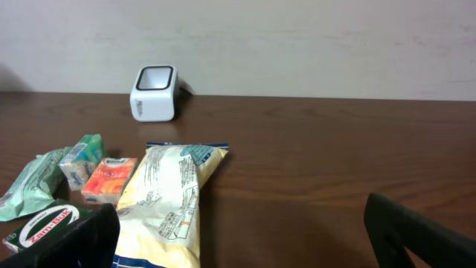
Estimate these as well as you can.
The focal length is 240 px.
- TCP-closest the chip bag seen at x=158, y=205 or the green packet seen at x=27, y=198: the chip bag
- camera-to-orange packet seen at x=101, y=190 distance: 30.2 cm
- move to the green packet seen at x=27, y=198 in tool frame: left by 25.5 cm, down by 12.2 cm and forward by 15.8 cm
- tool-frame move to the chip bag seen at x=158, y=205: left by 8.6 cm, down by 11.0 cm and forward by 13.5 cm
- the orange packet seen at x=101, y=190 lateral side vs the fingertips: left
